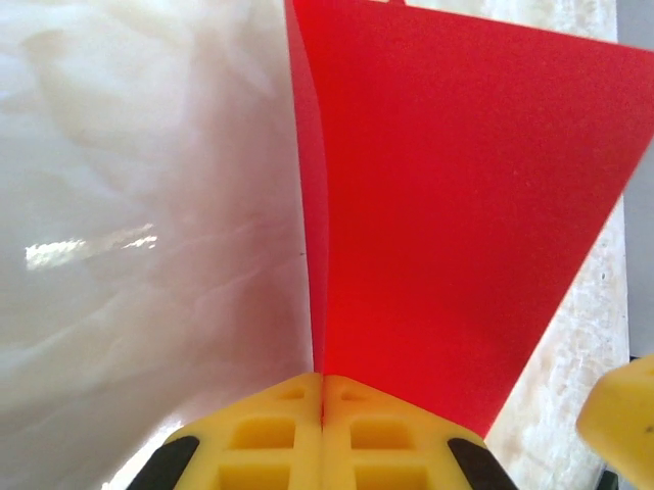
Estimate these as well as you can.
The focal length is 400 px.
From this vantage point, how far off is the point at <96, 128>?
0.084 m
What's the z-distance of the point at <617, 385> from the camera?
0.073 m
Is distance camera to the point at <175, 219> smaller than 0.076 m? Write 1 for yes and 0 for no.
0
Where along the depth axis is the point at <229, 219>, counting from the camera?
0.106 m
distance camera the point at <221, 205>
0.104 m
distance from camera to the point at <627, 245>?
0.495 m
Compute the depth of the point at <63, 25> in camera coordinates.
0.079 m
